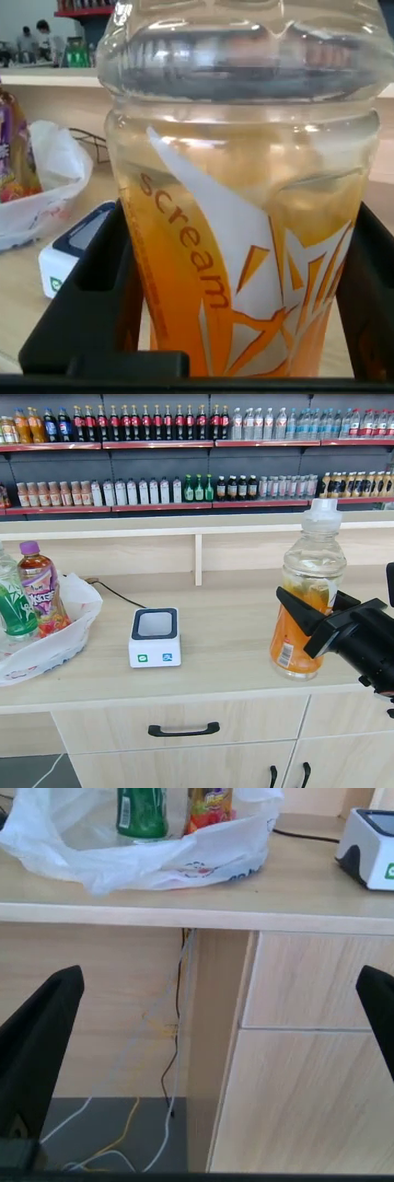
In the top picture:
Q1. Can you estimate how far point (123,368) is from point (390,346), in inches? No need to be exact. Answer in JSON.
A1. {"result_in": 2}

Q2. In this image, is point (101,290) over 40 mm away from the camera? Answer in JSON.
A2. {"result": true}

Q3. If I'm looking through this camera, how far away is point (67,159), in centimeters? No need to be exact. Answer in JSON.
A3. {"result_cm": 53}

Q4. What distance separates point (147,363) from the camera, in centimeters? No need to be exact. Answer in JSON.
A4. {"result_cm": 6}

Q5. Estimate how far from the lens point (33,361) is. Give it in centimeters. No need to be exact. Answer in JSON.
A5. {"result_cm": 6}

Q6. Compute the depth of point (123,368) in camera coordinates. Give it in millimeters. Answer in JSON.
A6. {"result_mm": 63}

